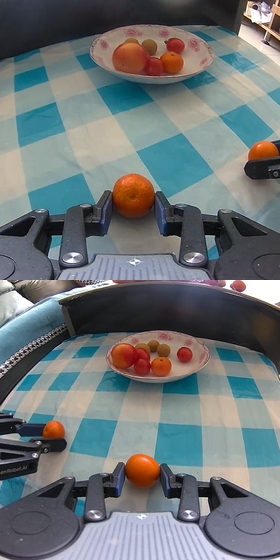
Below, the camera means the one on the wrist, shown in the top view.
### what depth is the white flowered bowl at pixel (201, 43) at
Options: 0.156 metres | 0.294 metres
0.294 metres

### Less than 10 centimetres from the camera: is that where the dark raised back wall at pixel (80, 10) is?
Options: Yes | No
No

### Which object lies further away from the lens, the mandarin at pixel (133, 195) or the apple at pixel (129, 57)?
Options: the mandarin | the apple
the apple

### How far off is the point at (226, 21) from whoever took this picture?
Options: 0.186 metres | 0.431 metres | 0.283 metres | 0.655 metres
0.431 metres

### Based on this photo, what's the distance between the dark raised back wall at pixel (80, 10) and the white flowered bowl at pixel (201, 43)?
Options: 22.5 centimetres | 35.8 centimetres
22.5 centimetres

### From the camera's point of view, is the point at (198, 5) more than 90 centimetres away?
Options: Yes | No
No

